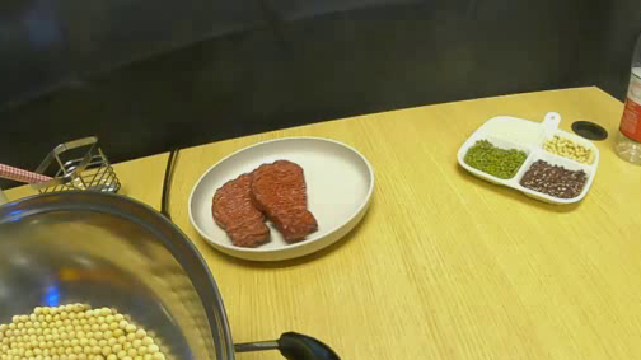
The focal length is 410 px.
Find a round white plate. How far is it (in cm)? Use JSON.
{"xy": [332, 163], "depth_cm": 49.5}
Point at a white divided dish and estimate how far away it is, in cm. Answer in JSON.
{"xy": [508, 131], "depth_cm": 47.2}
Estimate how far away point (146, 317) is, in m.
0.216
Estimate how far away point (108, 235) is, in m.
0.224
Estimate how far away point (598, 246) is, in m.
0.304
